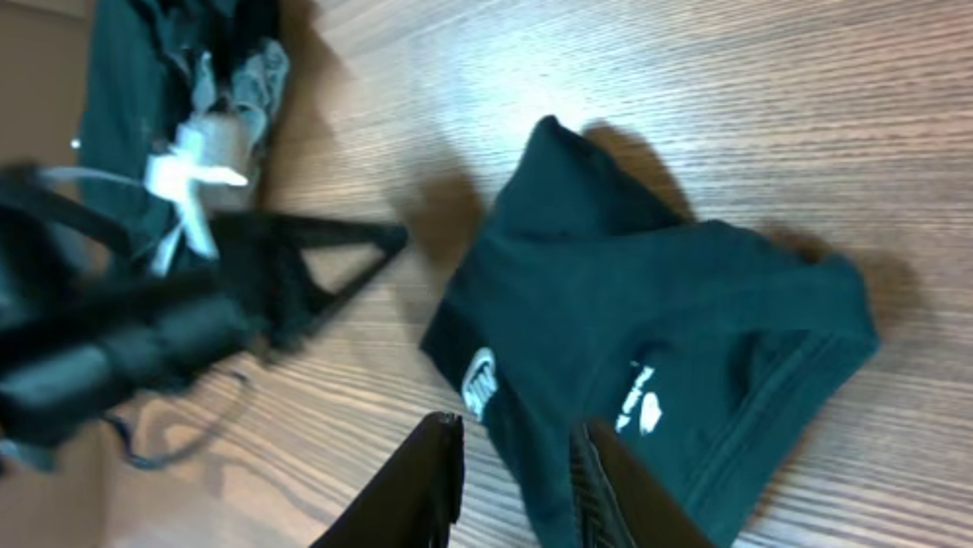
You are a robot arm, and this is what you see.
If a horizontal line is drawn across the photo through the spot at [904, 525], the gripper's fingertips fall above it.
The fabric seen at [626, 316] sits 26.8cm from the camera.
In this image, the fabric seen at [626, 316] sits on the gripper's right.
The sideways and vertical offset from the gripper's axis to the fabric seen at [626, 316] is 4.6cm to the right and 8.1cm down.
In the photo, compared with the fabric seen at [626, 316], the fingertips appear lower.
